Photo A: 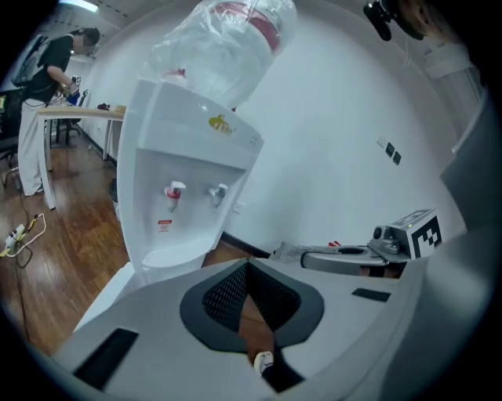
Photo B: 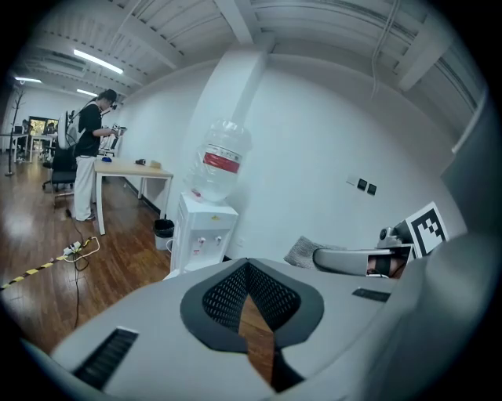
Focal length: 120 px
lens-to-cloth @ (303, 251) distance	16 cm
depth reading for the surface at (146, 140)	177 cm
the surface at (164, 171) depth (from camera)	148 cm
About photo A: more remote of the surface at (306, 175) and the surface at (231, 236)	The surface at (231, 236)
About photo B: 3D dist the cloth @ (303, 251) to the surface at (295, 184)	98 cm
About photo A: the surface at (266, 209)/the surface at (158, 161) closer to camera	The surface at (158, 161)
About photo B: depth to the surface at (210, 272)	8 cm
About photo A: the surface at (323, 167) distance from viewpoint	70 cm
